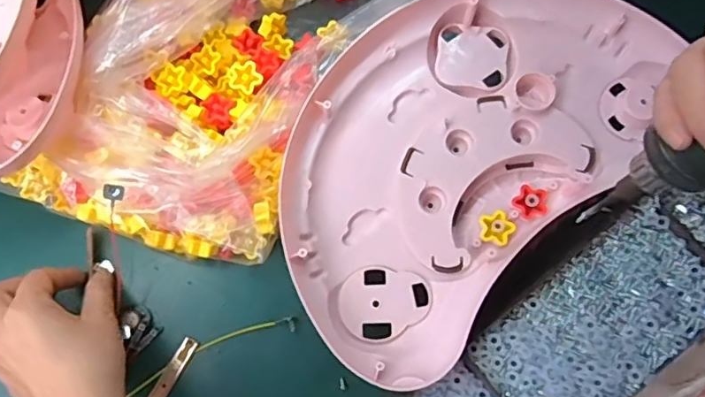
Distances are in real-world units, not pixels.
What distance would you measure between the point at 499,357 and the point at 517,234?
95 millimetres

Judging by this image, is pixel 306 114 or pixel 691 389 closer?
pixel 691 389

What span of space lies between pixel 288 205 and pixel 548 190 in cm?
20.0

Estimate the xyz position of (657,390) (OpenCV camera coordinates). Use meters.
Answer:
(0.176, 0.111, 0.329)

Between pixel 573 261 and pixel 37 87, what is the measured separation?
428mm

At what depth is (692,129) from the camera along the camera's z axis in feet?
0.860

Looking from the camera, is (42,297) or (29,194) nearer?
(42,297)

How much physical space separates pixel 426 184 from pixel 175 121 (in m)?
0.200

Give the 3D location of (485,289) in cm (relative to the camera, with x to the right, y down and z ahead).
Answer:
(9.4, 6.5, 40.4)

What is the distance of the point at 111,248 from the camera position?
455 millimetres

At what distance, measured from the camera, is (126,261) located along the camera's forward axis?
1.487 ft

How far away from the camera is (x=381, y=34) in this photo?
45.0 centimetres

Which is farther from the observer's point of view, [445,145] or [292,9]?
[292,9]

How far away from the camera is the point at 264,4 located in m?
0.507

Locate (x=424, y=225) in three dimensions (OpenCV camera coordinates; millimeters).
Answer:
(53, 20, 425)

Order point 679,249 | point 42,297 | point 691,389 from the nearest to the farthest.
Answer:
point 691,389 → point 42,297 → point 679,249

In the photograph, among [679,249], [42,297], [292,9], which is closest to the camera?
[42,297]

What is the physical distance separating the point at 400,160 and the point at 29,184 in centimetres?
29.9

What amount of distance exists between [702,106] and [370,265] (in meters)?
0.233

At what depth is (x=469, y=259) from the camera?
1.367 ft

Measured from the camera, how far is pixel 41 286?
0.387 metres

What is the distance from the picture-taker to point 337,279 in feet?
1.363

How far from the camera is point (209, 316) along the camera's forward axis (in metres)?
0.440
